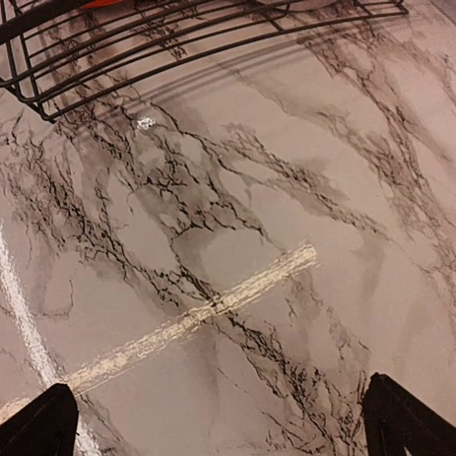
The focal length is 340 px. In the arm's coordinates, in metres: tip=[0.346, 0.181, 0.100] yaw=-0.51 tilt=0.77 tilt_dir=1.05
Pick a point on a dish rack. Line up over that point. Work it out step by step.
Dish rack: pixel (150, 36)
Where the gripper would land: (215, 374)
Error right in the picture: about -0.054 m
Error up in the picture: about 0.254 m
Picture right, in the arm's axes = (cos(yaw), sin(yaw)) = (cos(-0.51), sin(-0.51)) = (0.873, -0.488)
Picture up, in the arm's axes = (-sin(yaw), cos(yaw)) = (0.488, 0.873)
Move = error right * picture right + error up * picture up = -0.054 * (0.873, -0.488) + 0.254 * (0.488, 0.873) = (0.077, 0.248) m
Target = tip + move = (0.346, 0.181) + (0.077, 0.248) = (0.423, 0.429) m
Length of the move = sqrt(0.077^2 + 0.248^2) = 0.260 m
Lined up already (within 0.02 m)? 0.260 >= 0.02, so no
